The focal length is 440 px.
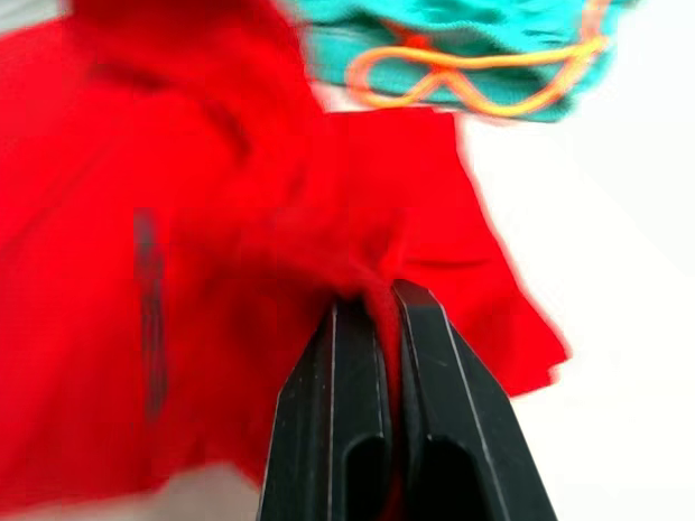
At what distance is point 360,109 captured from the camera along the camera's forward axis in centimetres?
23.5

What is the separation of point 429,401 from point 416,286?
1.04 inches

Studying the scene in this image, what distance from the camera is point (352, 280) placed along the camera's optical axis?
7.5 centimetres

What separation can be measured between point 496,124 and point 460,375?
0.208 meters

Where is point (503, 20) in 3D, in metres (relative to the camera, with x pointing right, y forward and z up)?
(0.090, 0.249, 0.138)

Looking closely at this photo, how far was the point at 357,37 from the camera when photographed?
0.249m

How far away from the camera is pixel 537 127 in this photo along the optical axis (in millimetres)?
240

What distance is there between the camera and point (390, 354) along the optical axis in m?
0.066

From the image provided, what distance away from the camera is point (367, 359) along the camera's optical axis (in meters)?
0.063

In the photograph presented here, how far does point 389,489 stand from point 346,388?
15 mm

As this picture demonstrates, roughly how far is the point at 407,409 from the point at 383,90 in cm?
21.4

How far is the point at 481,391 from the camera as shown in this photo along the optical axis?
0.061m

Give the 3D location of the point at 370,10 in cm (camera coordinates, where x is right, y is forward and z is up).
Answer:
(1.3, 24.4, 14.0)

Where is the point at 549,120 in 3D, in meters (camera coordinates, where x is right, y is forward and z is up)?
(0.113, 0.243, 0.078)

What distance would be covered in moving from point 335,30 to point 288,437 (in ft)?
0.811

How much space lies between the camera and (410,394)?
0.061 m

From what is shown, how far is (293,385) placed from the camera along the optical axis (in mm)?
63

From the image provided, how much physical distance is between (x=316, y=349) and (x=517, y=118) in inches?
8.66
